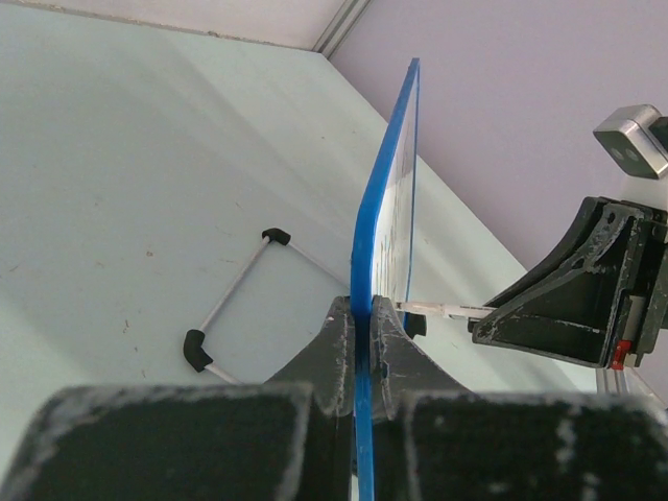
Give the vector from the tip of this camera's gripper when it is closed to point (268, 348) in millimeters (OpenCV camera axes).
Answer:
(-55, 48, 165)

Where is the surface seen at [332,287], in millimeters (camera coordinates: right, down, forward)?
(0, 33, 400)

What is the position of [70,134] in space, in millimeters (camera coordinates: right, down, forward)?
(-184, -82, 330)

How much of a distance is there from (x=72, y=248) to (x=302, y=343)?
0.521 ft

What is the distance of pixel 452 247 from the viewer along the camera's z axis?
0.629 metres

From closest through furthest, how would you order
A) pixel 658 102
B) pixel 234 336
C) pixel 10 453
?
pixel 10 453 → pixel 234 336 → pixel 658 102

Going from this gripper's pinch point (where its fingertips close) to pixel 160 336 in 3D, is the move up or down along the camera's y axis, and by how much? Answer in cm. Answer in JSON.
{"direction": "down", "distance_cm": 3.1}

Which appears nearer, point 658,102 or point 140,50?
point 140,50

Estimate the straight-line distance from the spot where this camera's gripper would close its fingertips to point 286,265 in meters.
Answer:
0.236

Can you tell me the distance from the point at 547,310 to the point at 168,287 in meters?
0.244

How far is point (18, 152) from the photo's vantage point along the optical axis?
294mm

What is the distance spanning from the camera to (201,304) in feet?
0.997

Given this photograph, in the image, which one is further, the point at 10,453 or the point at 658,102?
the point at 658,102

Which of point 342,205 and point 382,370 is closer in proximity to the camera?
point 382,370

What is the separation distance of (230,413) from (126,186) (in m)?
0.332

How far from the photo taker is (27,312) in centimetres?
23.8

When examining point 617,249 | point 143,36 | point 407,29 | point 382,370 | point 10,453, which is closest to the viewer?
point 382,370

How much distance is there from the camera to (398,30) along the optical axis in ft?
2.543

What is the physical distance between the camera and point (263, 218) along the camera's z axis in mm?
403

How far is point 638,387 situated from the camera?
73.0 cm

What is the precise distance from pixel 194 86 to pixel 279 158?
0.111 metres

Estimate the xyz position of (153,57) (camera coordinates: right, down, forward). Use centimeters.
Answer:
(-17.8, -19.1, 46.0)

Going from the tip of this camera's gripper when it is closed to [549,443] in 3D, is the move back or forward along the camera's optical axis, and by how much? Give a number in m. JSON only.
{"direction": "back", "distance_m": 0.118}

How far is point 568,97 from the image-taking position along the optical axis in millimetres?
680

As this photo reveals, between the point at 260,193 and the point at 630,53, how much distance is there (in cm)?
59.5

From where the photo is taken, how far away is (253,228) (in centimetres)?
38.5

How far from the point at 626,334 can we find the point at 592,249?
0.057 meters
